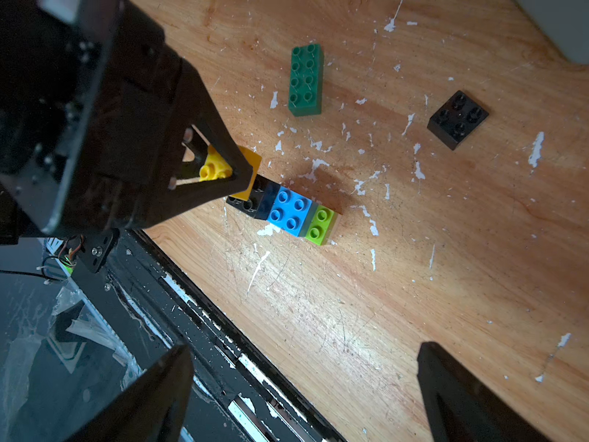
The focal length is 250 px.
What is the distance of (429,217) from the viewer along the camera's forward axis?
0.22 metres

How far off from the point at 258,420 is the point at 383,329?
0.17 metres

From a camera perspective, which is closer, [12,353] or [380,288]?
[380,288]

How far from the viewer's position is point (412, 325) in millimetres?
221

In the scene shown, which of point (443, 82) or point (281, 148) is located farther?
point (281, 148)

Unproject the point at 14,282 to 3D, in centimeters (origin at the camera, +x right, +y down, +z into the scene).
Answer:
(-49.2, 10.1, 45.9)

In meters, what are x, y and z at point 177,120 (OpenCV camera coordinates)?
(-0.048, -0.039, 0.105)

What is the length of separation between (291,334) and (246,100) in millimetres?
260

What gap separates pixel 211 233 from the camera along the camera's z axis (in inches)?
12.26

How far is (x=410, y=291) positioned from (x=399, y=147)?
0.419ft

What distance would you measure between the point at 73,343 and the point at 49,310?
78 mm

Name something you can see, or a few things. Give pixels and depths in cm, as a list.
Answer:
- loose black brick [457,118]: 20.2 cm
- dark green brick [306,80]: 25.3 cm

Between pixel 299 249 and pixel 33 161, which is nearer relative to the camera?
pixel 33 161

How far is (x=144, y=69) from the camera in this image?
86mm

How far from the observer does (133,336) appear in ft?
1.13

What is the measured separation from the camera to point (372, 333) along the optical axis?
233mm

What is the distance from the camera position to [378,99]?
0.809 feet

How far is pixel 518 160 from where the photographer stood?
0.20m
